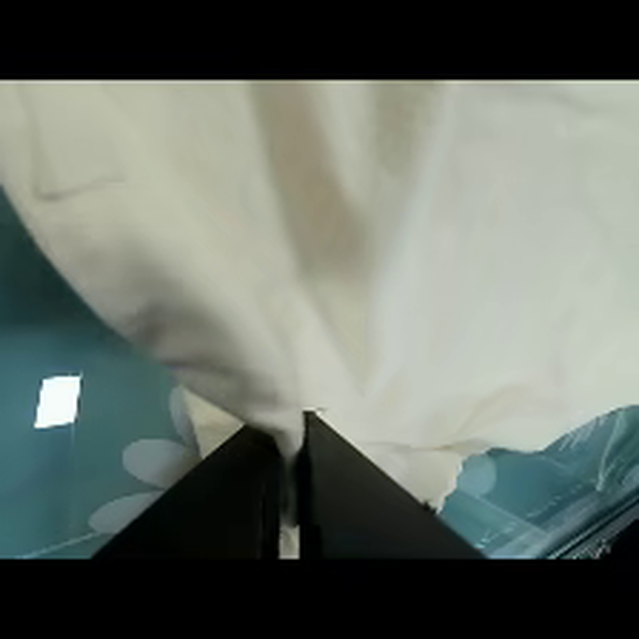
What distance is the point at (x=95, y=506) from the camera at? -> 7.6 in
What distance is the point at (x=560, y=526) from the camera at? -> 21.7 in
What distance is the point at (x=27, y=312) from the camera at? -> 5.9 in
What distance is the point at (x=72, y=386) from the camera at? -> 6.6 in
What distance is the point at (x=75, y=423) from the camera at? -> 6.9 in
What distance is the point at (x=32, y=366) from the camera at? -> 6.2 in
